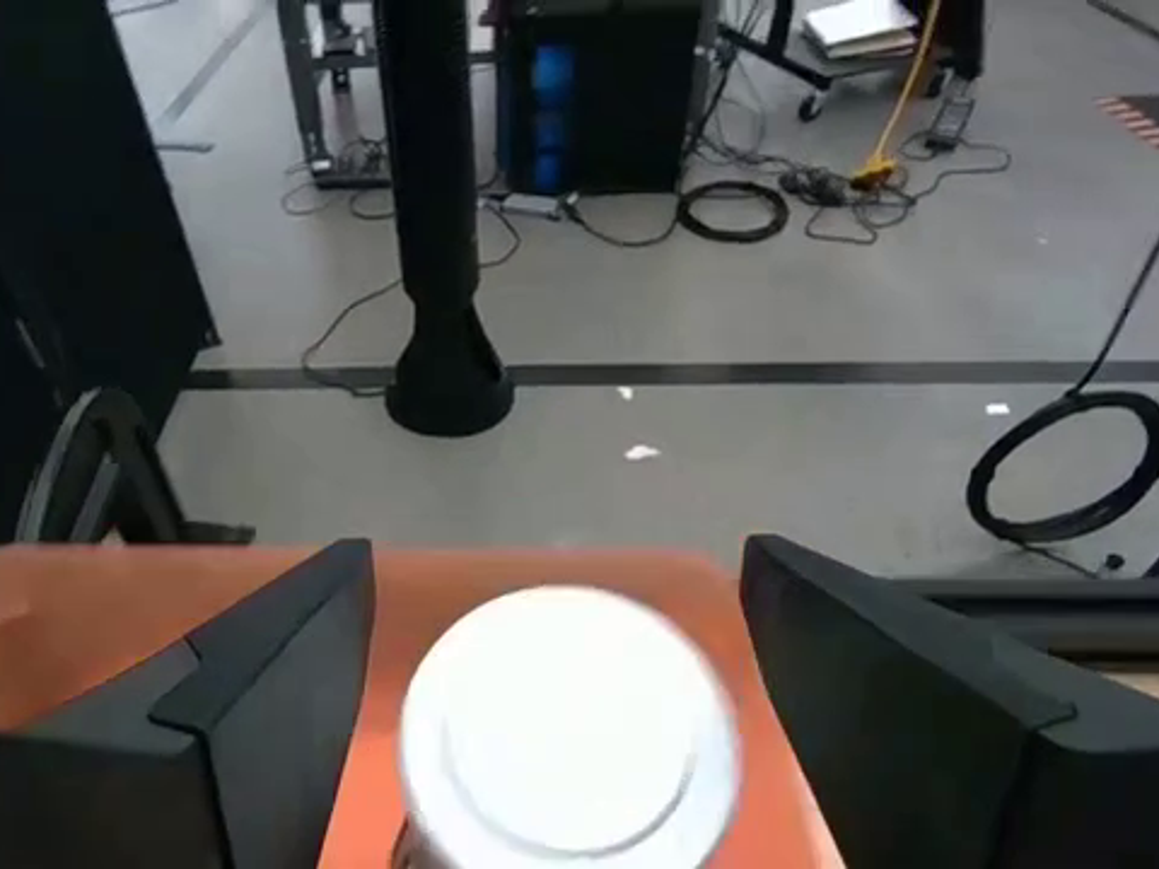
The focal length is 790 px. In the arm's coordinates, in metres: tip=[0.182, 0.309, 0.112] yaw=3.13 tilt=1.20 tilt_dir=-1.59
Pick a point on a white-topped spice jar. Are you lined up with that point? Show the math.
White-topped spice jar: pixel (568, 722)
Where the gripper would land, going straight down: (541, 618)
Offset right in the image ≈ 0.003 m
Offset up in the image ≈ -0.017 m
Image right, in the arm's axes = (cos(yaw), sin(yaw)) = (cos(3.13), sin(3.13)) = (-1.000, 0.012)
Image up, in the arm's axes = (-sin(yaw), cos(yaw)) = (-0.012, -1.000)
Move = offset right · image right + offset up · image up = 0.003 · (-1.000, 0.012) + (-0.017) · (-0.012, -1.000) = (-0.003, 0.017) m
Goal = tip + move = (0.182, 0.309) + (-0.003, 0.017) = (0.179, 0.326) m
Distance to move = √((-0.003)² + 0.017²) = 0.017 m
Lined up (within 0.02 m)? 0.017 < 0.02, so yes
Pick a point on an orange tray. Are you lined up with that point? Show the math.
Orange tray: pixel (13, 640)
Where the gripper would land, going straight down: (541, 618)
Offset right in the image ≈ -0.117 m
Offset up in the image ≈ 0.037 m, after correcting for the viewing angle (in raw pixels, the point is below the landing spot)
Image right, in the arm's axes = (cos(yaw), sin(yaw)) = (cos(3.13), sin(3.13)) = (-1.000, 0.012)
Image up, in the arm's axes = (-sin(yaw), cos(yaw)) = (-0.012, -1.000)
Move = offset right · image right + offset up · image up = -0.117 · (-1.000, 0.012) + 0.037 · (-0.012, -1.000) = (0.117, -0.038) m
Goal = tip + move = (0.182, 0.309) + (0.117, -0.038) = (0.299, 0.271) m
Distance to move = √(0.117² + (-0.038)²) = 0.123 m
Lined up (within 0.02 m)? 0.123 ≥ 0.02, so no
